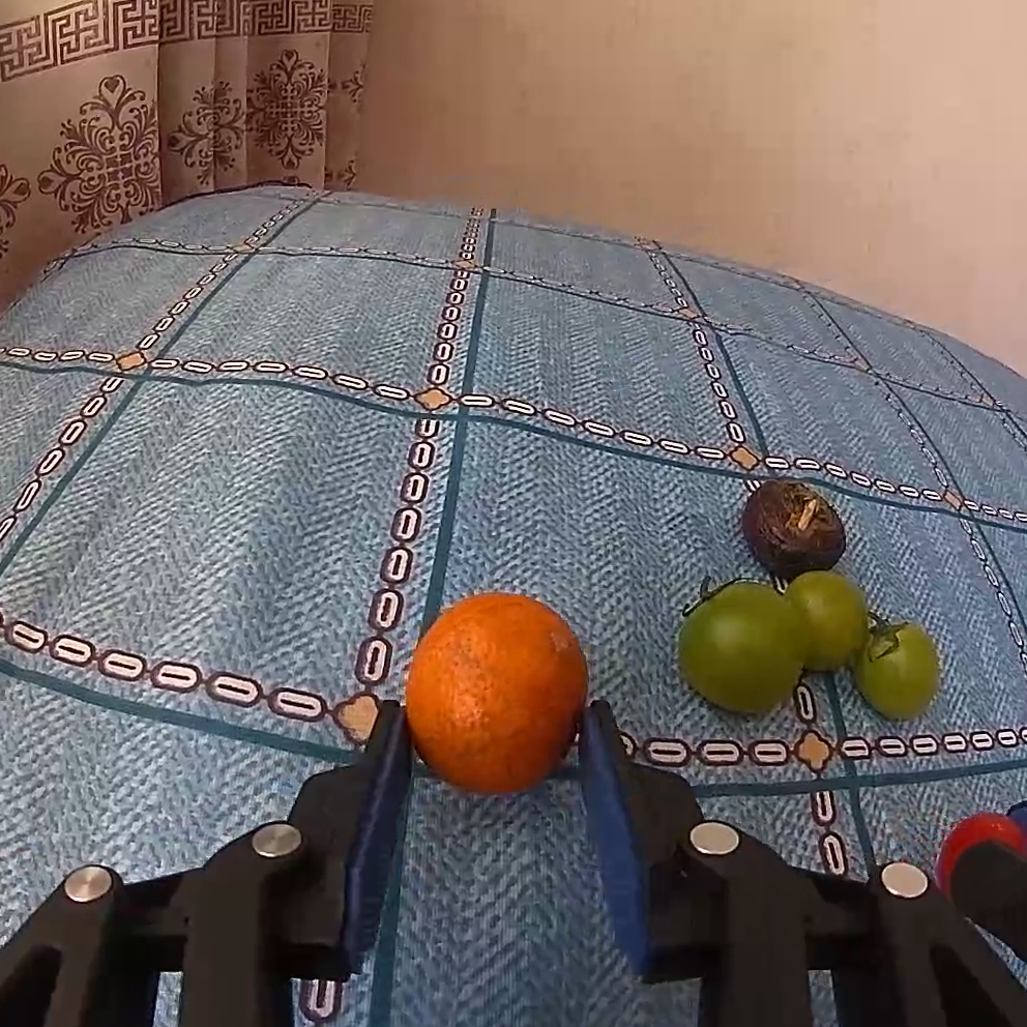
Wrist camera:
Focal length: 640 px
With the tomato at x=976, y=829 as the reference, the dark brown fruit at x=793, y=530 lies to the left in the picture.
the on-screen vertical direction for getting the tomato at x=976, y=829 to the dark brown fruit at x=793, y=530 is up
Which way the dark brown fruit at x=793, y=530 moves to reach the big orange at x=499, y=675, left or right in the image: left.
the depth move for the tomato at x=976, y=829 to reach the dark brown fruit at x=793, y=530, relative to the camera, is farther
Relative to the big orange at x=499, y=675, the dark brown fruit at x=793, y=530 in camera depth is farther.
